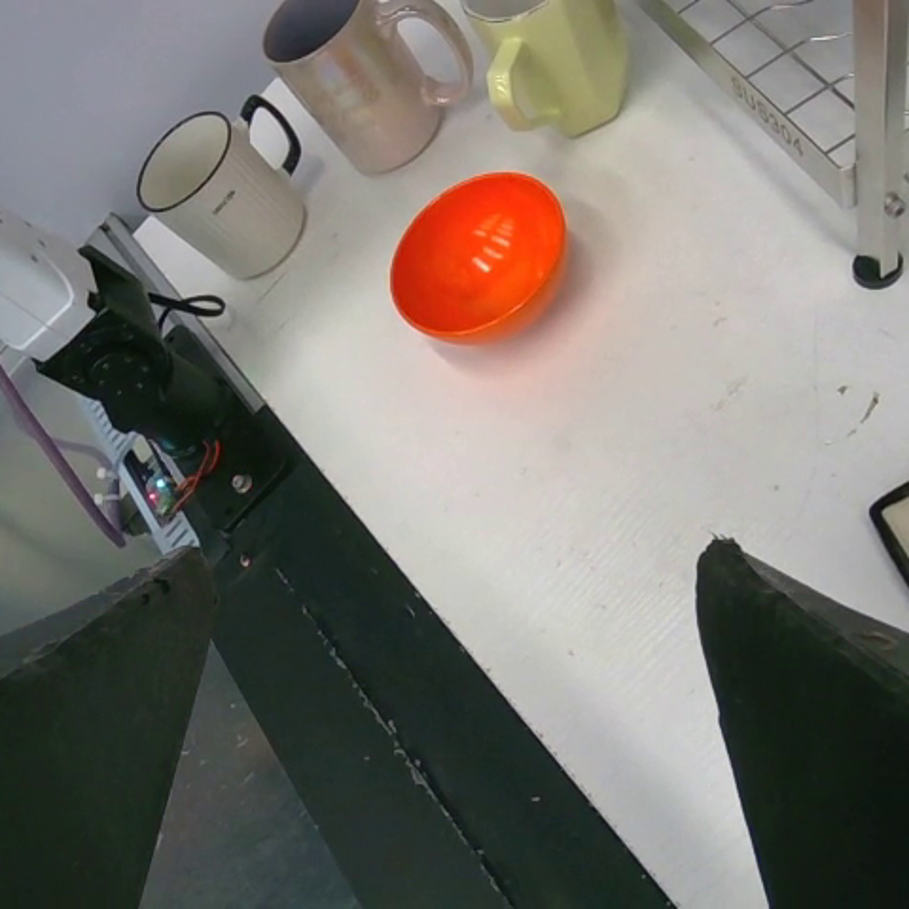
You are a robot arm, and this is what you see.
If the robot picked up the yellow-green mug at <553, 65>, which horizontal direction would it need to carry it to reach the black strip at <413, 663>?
Left.
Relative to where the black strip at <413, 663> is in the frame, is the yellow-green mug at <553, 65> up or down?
Up.
